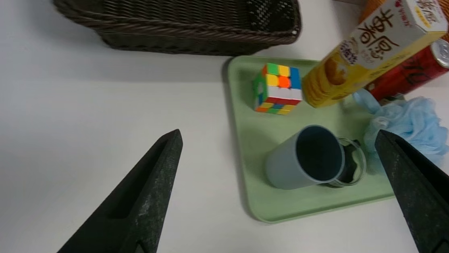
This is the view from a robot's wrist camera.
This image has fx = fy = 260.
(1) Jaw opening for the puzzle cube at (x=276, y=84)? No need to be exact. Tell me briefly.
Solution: 77mm or so.
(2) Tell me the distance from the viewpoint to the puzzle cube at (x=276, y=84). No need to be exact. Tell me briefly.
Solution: Approximately 379mm.
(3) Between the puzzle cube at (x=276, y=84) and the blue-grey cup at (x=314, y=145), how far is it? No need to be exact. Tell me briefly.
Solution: About 105mm, straight-line.
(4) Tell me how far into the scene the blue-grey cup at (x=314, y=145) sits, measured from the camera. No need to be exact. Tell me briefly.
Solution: Roughly 357mm.
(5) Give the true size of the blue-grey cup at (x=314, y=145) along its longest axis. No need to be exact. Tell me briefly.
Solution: Approximately 111mm.
